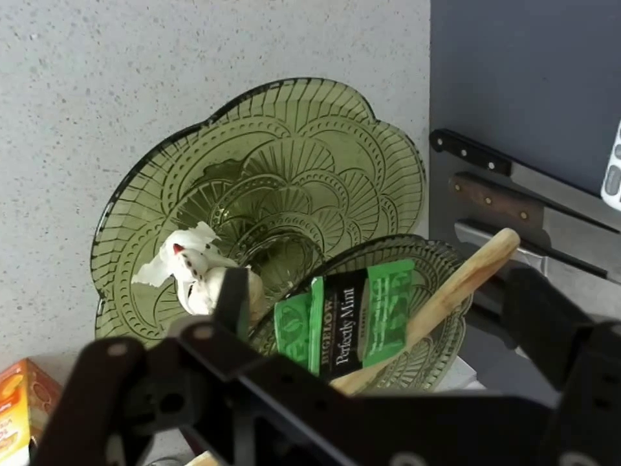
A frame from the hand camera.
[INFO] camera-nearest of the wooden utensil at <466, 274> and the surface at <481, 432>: surface at <481, 432>
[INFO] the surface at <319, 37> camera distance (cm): 45.2
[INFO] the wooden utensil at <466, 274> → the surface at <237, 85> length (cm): 25.9
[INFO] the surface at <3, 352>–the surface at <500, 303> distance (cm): 53.0
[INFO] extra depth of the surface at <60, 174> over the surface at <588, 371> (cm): 28.4
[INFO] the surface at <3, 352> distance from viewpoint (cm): 42.1
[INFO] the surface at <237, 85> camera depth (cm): 43.0
